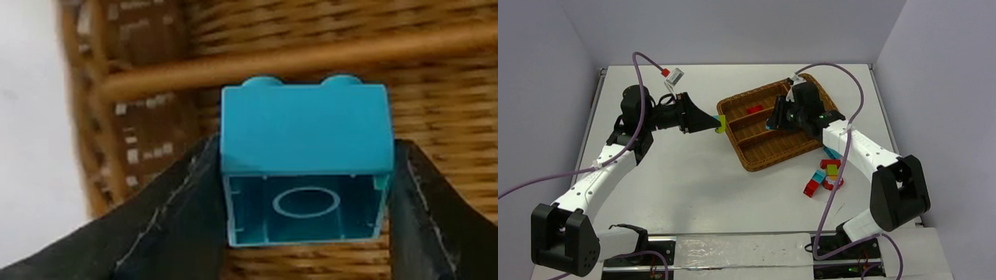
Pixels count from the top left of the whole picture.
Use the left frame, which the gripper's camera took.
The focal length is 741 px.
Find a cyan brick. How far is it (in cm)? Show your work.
Pixel: (305, 147)
Opposite edges: (220, 163), (393, 158)
Size in the image = sqrt((393 - 220)^2 + (163 - 158)^2) = 173 px
Physical size: about 3.1 cm
Depth = focal length * physical size / size in the image = 741 * 3.1 / 173 = 13.3 cm
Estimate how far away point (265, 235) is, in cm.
15.3
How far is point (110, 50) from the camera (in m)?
0.265
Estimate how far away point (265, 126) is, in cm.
13.8
